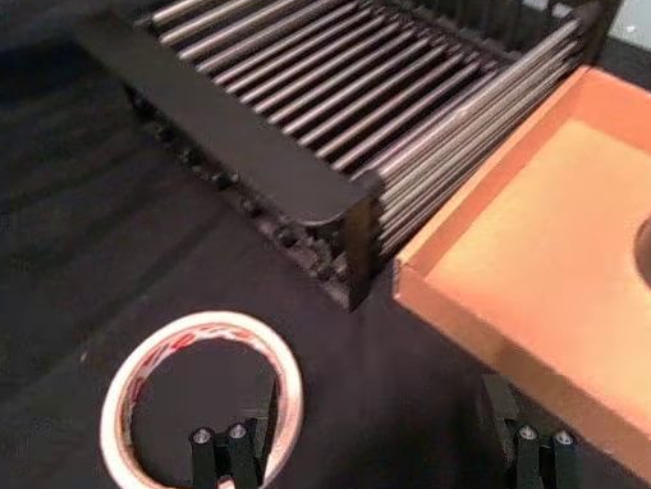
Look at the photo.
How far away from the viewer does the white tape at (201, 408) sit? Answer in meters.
0.247
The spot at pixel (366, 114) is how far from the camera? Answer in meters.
0.361
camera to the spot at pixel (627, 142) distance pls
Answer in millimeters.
326
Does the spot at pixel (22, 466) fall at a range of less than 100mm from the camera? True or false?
False.
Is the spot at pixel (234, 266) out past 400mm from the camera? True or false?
False.
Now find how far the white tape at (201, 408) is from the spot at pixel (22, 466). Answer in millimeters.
81
